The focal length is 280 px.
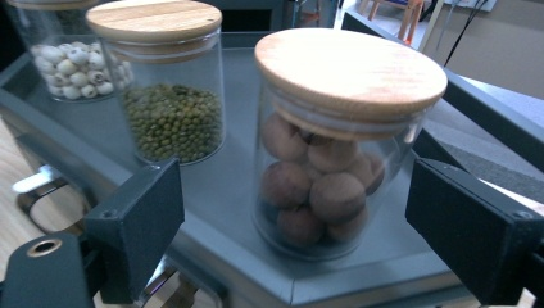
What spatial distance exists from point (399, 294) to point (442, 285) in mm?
25

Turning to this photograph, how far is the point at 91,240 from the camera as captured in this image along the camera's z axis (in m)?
0.064

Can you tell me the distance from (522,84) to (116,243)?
1943 millimetres

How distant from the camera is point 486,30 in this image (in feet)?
4.686

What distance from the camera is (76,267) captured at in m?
0.053

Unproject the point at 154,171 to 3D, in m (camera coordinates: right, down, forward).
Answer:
(-0.036, 0.005, 0.085)

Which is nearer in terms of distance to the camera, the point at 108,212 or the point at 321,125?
the point at 108,212

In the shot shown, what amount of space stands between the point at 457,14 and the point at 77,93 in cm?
181.7

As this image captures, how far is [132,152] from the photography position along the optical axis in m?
0.218

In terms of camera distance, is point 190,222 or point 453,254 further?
point 190,222

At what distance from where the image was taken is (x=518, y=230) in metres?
0.060

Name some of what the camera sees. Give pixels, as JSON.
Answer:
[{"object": "wooden lid", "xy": [349, 67]}]

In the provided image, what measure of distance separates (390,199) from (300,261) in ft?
0.296

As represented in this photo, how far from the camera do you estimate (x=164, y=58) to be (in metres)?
0.164

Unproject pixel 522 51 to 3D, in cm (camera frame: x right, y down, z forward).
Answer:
(124.4, -50.5, 137.5)

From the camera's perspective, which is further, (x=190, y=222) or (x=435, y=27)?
(x=435, y=27)

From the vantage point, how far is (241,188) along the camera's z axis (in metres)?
0.201

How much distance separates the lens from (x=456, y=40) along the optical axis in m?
1.512
